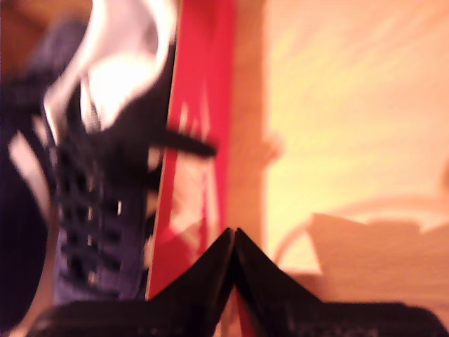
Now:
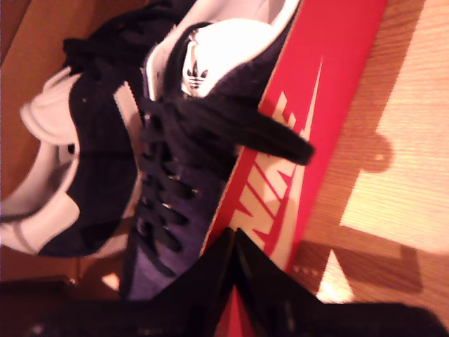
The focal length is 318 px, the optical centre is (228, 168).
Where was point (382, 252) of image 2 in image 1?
hidden
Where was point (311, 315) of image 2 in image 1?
on the gripper
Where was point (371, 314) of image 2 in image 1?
on the gripper
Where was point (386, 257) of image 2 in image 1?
hidden
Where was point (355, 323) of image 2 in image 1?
on the gripper
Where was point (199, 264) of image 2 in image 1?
on the gripper
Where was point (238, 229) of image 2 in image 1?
on the gripper
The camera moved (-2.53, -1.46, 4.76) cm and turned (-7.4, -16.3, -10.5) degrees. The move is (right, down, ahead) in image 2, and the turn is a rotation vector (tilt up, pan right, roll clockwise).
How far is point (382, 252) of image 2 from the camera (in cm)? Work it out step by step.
Same point in image 1: hidden, so can't triangulate
Depth by eye ≈ 16.7 cm
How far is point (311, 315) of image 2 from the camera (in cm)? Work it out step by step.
Same point in image 1: it moves with the camera, so can't triangulate
Depth by eye ≈ 5.4 cm
